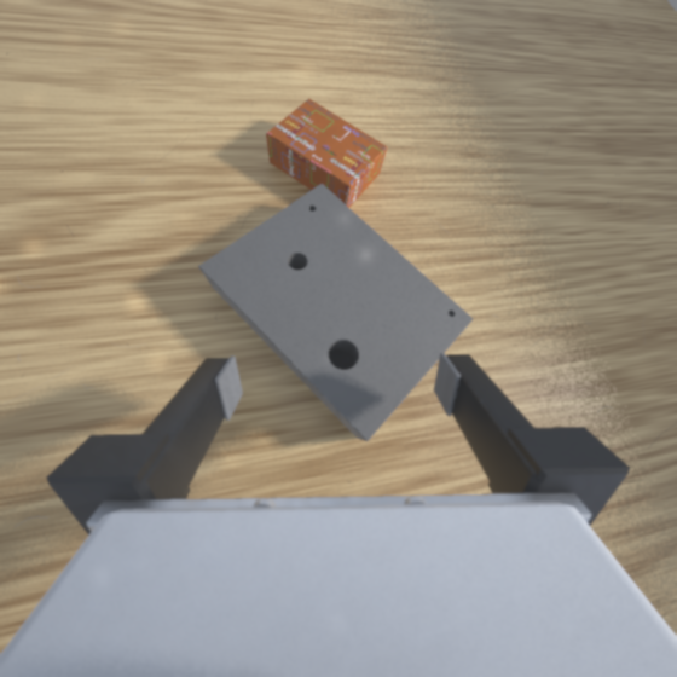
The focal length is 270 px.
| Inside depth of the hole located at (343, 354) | 0.02 m |
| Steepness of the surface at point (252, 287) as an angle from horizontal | 0 degrees |
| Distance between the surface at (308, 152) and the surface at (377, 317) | 0.13 m |
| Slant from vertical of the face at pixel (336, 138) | 90 degrees |
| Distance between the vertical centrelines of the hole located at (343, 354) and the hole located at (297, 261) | 0.06 m |
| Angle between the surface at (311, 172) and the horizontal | 90 degrees |
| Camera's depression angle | 71 degrees |
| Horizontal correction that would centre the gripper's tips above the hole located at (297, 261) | 0.07 m |
